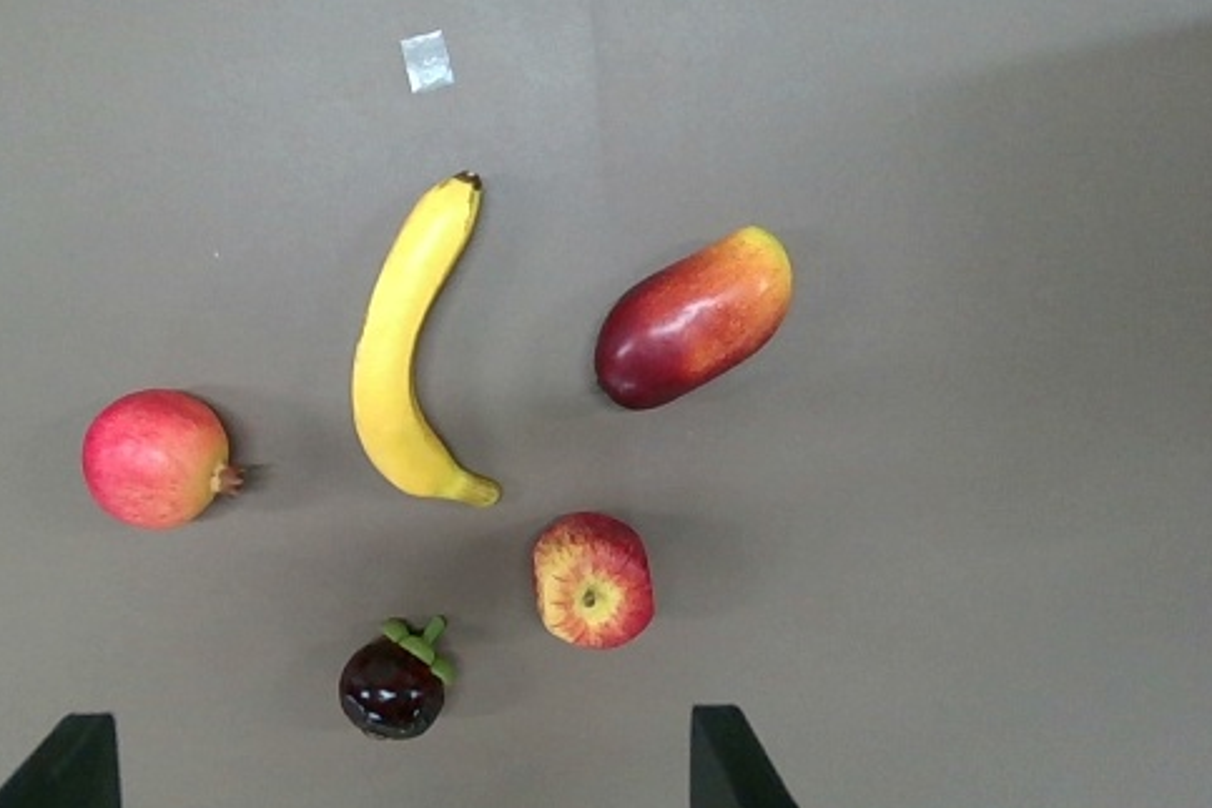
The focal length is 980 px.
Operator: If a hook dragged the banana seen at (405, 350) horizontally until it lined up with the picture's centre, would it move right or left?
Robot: Right
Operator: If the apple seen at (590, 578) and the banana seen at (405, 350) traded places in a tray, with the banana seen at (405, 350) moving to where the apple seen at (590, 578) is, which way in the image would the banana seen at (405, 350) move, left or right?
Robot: Right
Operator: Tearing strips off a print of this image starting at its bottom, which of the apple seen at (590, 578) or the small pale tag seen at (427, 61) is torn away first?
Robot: The apple
